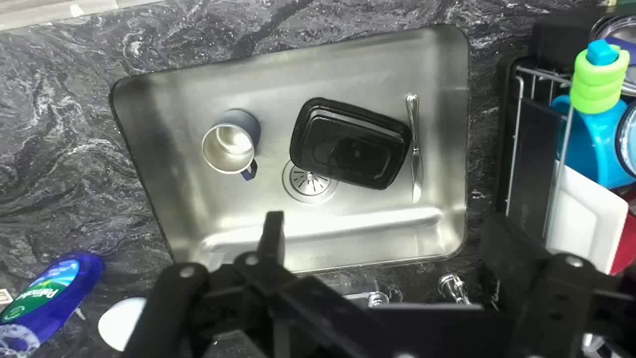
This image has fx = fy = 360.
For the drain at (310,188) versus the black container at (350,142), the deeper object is the drain.
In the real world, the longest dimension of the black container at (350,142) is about 8.6in.
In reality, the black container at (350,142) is 5.7in wide.
